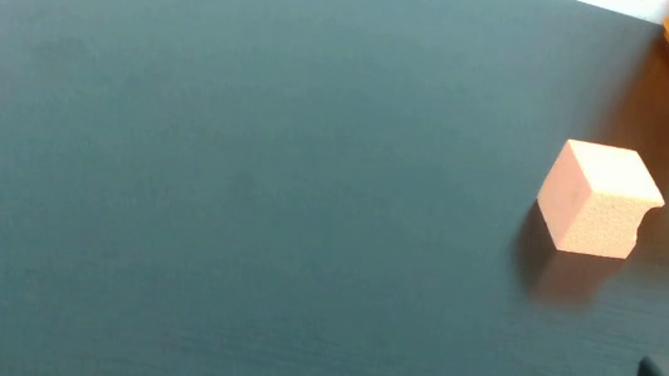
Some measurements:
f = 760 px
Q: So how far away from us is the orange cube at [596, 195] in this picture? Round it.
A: 33 cm.
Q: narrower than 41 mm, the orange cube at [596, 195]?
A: No.
